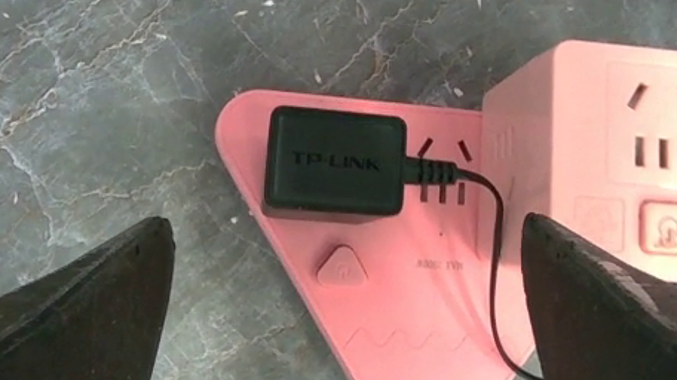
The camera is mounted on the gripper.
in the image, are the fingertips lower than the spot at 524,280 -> No.
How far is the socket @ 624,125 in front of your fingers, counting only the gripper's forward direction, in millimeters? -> 25 millimeters.
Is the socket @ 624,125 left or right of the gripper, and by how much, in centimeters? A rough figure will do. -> Close to 7 centimeters to the right.
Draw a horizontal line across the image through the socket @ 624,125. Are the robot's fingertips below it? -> Yes.
